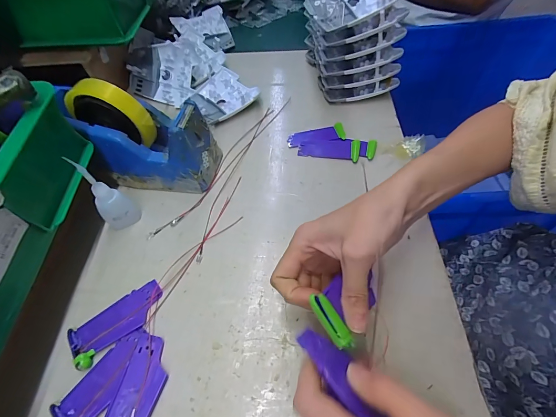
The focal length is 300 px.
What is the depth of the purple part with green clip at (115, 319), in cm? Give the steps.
Endpoints: (70, 348), (162, 292)
Physical span ~ 10.6 cm
Span in the image = sqrt((162 - 70)**2 + (348 - 292)**2) = 108 px
Depth = focal length * physical span / span in the image = 300 * 10.6 / 108 = 29.4 cm
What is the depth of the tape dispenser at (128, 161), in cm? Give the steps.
Endpoints: (55, 87), (212, 179)
Physical span ~ 22.1 cm
Span in the image = sqrt((212 - 55)**2 + (179 - 87)**2) = 182 px
Depth = focal length * physical span / span in the image = 300 * 22.1 / 182 = 36.4 cm
